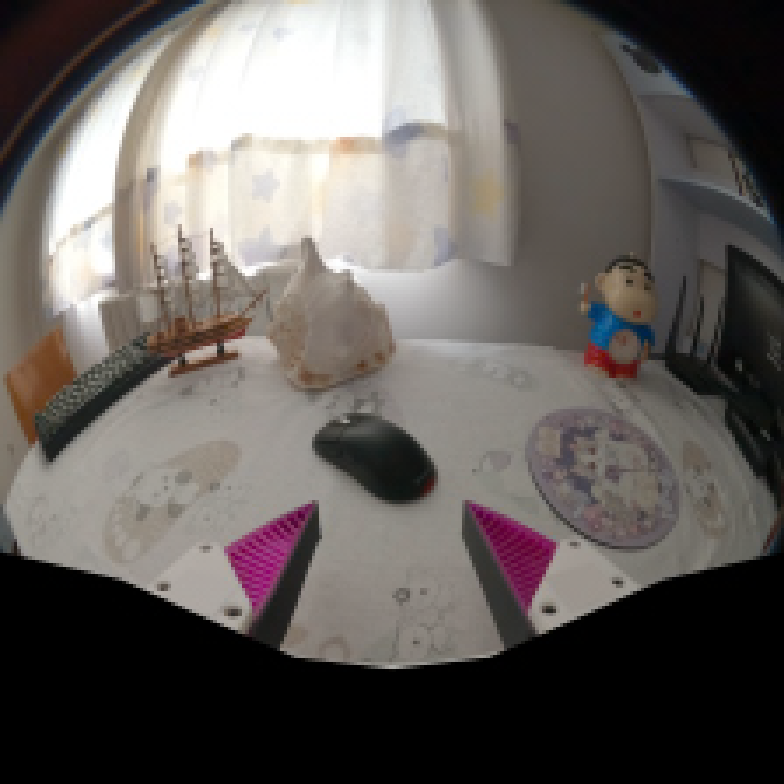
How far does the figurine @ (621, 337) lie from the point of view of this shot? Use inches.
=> 16.0 inches.
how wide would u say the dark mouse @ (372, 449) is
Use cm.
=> 5.6 centimetres.
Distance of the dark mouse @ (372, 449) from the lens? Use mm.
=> 264 millimetres.
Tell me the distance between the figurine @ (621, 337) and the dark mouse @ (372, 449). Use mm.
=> 454 millimetres.
